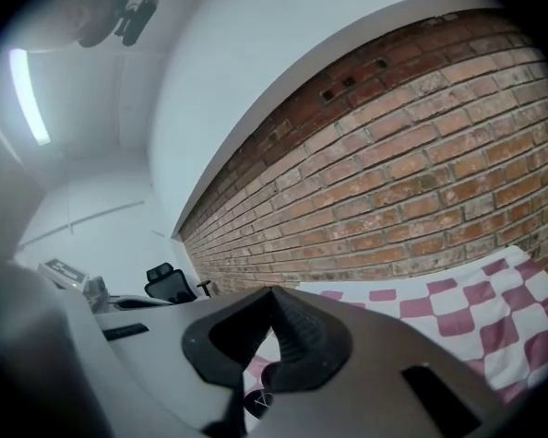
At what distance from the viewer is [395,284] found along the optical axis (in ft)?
1.094

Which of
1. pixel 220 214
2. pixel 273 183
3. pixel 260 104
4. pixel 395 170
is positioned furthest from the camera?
pixel 220 214

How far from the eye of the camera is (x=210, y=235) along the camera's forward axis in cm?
109.4

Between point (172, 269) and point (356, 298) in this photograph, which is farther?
point (172, 269)

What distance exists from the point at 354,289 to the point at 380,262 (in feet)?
0.423

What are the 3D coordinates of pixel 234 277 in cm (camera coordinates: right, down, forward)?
(-30.9, 45.8, 103.1)

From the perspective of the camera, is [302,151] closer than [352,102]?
No

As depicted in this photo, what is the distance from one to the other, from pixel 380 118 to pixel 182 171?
3.433ft

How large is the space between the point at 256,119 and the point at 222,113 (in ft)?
0.454

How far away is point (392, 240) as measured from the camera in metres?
0.341

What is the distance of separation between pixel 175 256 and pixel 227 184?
1.826 meters

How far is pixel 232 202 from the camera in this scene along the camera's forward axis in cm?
76.5

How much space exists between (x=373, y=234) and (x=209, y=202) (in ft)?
3.162

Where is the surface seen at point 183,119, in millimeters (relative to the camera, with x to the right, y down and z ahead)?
(-549, -602, 649)

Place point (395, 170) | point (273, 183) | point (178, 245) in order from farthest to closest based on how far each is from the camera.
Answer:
point (178, 245) → point (273, 183) → point (395, 170)

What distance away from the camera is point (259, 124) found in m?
0.511

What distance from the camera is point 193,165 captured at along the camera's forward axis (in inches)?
26.65

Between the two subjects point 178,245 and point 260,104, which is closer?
point 260,104

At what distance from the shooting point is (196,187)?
74.3cm

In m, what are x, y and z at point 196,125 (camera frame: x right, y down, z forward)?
(-0.390, -0.467, 0.570)

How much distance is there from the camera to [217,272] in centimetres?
126.2

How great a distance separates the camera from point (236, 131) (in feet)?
1.466

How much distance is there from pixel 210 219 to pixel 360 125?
1.038 meters
